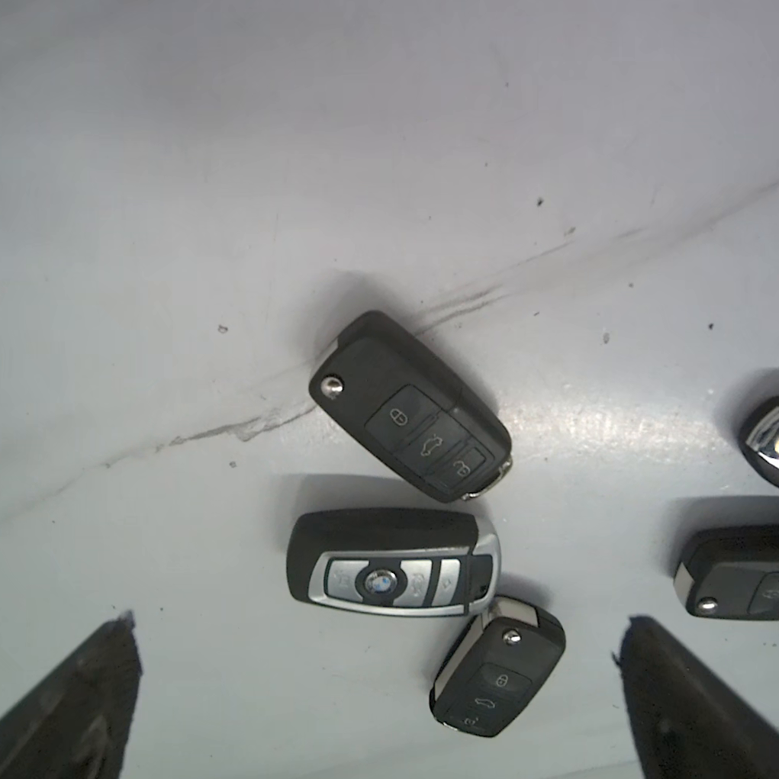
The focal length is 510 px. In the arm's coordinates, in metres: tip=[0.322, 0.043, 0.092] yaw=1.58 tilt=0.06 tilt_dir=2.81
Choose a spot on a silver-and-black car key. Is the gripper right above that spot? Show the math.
Silver-and-black car key: at (503, 658)
Going straight down, the gripper lands at: (359, 435)
Offset right in the picture ≈ 0.054 m
Offset up in the picture ≈ -0.094 m
Picture right, in the arm's axes = (cos(yaw), sin(yaw)) = (cos(1.58), sin(1.58)) = (-0.009, 1.000)
Picture up, in the arm's axes = (-sin(yaw), cos(yaw)) = (-1.000, -0.009)
Move = offset right × picture right + offset up × picture up = 0.054 × (-0.009, 1.000) + (-0.094) × (-1.000, -0.009) = (0.094, 0.055) m
New position = tip + move = (0.322, 0.043) + (0.094, 0.055) = (0.416, 0.098) m
Distance to move = √(0.094² + 0.055²) = 0.109 m
Lined up (within 0.02 m)? 0.109 ≥ 0.02, so no
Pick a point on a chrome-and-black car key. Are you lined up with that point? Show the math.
Chrome-and-black car key: at (752, 571)
Going straight down, the gripper lands at: (359, 435)
Offset right in the picture ≈ 0.135 m
Offset up in the picture ≈ -0.052 m
Picture right, in the arm's axes = (cos(yaw), sin(yaw)) = (cos(1.58), sin(1.58)) = (-0.009, 1.000)
Picture up, in the arm's axes = (-sin(yaw), cos(yaw)) = (-1.000, -0.009)
Move = offset right × picture right + offset up × picture up = 0.135 × (-0.009, 1.000) + (-0.052) × (-1.000, -0.009) = (0.051, 0.135) m
New position = tip + move = (0.322, 0.043) + (0.051, 0.135) = (0.373, 0.178) m
Distance to move = √(0.051² + 0.135²) = 0.144 m
Lined up (within 0.02 m)? 0.144 ≥ 0.02, so no
